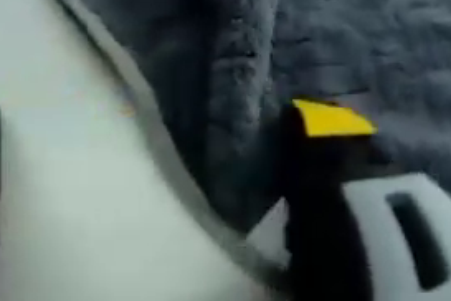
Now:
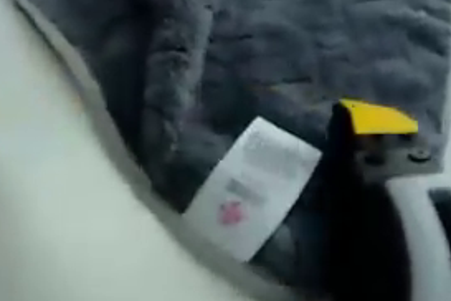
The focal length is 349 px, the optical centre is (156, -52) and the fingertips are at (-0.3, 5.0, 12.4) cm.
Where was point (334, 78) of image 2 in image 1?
[391, 89]
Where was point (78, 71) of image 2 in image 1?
[127, 74]
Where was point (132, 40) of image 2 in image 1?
[189, 40]
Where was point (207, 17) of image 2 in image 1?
[270, 17]
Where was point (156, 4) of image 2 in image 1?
[219, 0]
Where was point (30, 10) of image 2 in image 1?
out of view
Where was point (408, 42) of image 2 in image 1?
out of view
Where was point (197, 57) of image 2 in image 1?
[263, 63]
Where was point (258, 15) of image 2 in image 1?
[315, 17]
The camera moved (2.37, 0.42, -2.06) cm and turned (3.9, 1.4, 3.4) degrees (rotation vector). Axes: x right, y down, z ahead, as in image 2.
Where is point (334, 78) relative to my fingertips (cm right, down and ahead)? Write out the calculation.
In image 1: (391, 89)
Lens distortion: too large to triangulate
Estimated depth: about 14.4 cm
Right of the camera: about 8.6 cm
Down from the camera: about 6.3 cm
Offset = (right, down, depth) - fingertips = (8.6, 6.3, 14.4) - (-0.3, 5.0, 12.4) = (8.9, 1.3, 2.0) cm
Between the fingers? no
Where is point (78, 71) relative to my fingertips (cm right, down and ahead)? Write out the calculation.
In image 1: (127, 74)
Lens distortion: too large to triangulate
Estimated depth: about 14.6 cm
Right of the camera: about -3.5 cm
Down from the camera: about 5.5 cm
Offset = (right, down, depth) - fingertips = (-3.5, 5.5, 14.6) - (-0.3, 5.0, 12.4) = (-3.2, 0.5, 2.2) cm
Between the fingers? no
